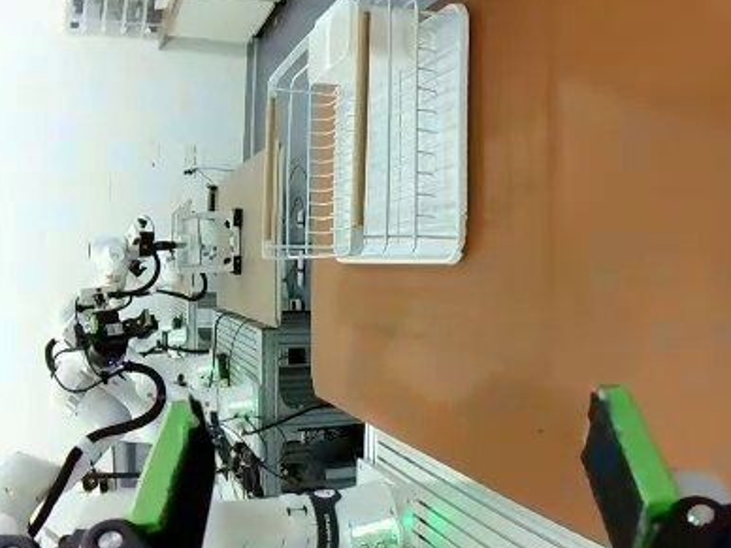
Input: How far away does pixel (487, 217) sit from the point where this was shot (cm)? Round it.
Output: 73 centimeters
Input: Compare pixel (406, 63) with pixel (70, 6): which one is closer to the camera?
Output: pixel (406, 63)
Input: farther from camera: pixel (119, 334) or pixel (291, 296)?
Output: pixel (291, 296)
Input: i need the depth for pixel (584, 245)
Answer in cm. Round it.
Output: 58 centimeters
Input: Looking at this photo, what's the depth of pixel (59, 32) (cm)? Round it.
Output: 527 centimeters
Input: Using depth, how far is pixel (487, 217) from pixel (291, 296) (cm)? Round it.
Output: 153 centimeters
